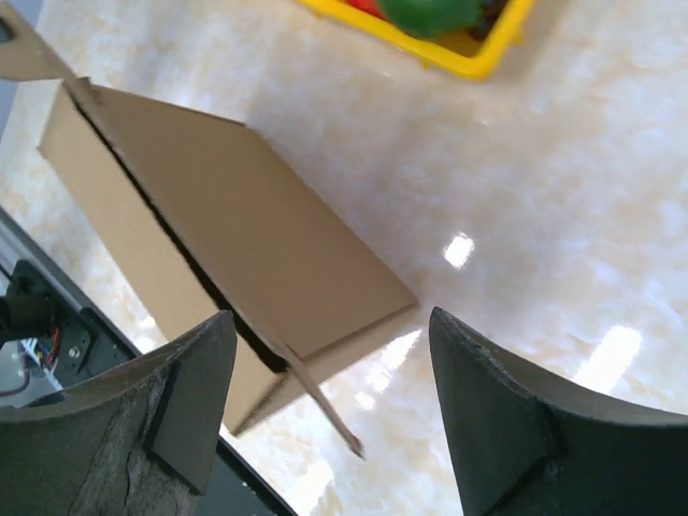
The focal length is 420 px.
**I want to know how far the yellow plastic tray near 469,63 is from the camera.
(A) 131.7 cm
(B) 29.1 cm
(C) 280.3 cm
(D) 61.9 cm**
(B)

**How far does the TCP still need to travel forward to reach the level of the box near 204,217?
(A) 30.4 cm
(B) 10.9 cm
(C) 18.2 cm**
(B)

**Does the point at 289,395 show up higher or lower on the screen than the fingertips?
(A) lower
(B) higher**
(A)

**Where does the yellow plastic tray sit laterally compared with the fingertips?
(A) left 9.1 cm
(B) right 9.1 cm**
(B)

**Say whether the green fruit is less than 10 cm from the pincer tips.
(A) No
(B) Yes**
(A)

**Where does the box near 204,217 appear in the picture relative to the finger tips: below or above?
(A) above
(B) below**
(A)

